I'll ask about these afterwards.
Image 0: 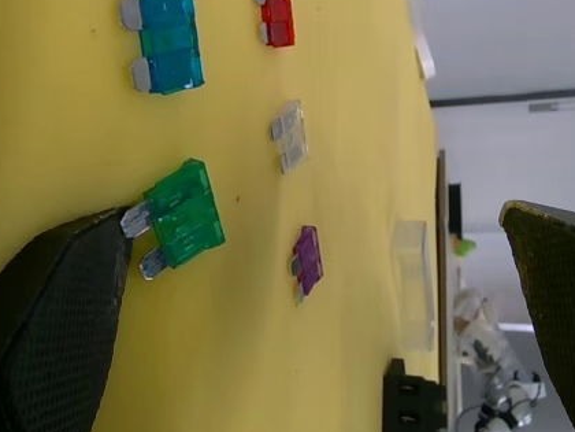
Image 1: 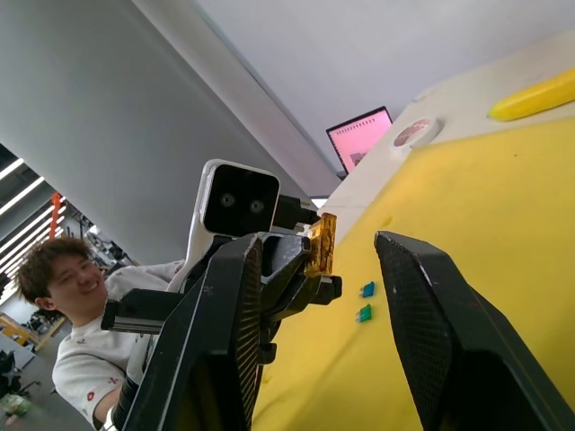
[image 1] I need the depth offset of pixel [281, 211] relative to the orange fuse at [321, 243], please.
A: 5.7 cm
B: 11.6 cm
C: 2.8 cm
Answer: B: 11.6 cm
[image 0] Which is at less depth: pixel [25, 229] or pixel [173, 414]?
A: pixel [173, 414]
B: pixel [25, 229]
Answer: B: pixel [25, 229]
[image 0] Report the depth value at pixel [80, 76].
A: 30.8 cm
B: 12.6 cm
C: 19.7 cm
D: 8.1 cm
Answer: D: 8.1 cm
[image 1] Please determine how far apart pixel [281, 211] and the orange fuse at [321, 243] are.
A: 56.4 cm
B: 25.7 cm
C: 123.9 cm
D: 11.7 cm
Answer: D: 11.7 cm
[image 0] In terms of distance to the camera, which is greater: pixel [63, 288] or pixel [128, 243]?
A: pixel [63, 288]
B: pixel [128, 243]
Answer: B: pixel [128, 243]
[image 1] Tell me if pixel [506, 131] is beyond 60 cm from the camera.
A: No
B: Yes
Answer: A: No
